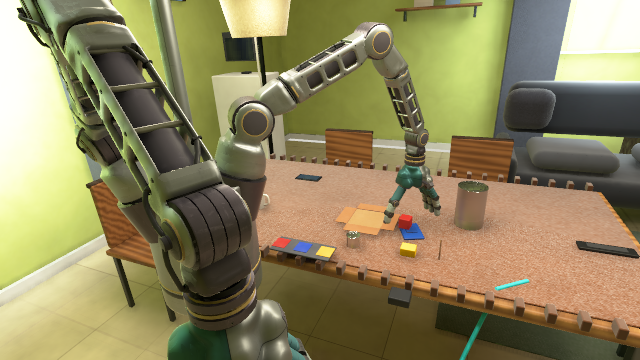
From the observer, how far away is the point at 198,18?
378.0 centimetres

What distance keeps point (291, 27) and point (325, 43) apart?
60.3 centimetres

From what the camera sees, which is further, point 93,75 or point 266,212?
point 266,212

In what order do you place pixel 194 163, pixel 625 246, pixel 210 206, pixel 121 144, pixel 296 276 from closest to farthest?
pixel 210 206, pixel 194 163, pixel 121 144, pixel 625 246, pixel 296 276

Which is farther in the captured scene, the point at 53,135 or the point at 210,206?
the point at 53,135

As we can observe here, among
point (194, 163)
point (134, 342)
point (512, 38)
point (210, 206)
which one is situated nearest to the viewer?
point (210, 206)

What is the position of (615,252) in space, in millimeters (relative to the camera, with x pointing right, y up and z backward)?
(1134, -278, -1322)

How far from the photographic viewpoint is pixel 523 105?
10.224 feet

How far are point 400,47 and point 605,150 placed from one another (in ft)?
9.197

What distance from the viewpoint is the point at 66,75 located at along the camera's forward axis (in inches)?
24.19

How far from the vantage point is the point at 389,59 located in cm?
115.4

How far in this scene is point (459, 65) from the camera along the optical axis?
14.968 ft

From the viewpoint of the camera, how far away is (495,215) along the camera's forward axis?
165.2 centimetres

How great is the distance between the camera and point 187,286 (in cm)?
37.9

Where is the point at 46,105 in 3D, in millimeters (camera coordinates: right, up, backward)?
(-1998, 544, -2515)

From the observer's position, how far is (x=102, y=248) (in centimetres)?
297.4

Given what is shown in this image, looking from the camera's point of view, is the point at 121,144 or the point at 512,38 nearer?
the point at 121,144

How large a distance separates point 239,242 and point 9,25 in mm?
2930

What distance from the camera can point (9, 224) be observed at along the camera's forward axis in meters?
2.387

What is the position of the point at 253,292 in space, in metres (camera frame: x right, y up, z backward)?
(-0.080, -0.135, -0.413)

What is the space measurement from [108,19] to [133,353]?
2.063 meters

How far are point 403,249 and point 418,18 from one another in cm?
410.0

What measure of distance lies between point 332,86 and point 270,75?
7.350 feet
